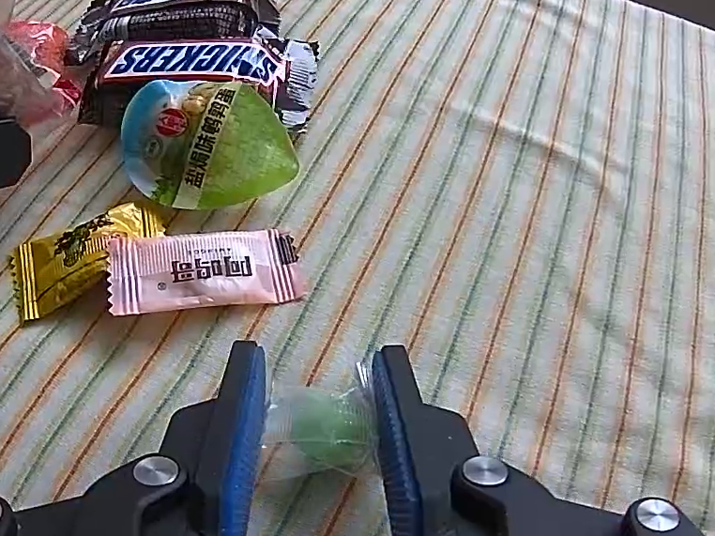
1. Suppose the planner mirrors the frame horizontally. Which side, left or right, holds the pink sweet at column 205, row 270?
Right
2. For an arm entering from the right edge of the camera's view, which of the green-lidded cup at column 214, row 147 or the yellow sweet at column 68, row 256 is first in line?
The green-lidded cup
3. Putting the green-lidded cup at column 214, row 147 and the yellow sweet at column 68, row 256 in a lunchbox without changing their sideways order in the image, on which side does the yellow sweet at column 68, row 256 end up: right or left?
Left
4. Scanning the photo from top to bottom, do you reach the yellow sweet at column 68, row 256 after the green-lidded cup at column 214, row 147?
Yes
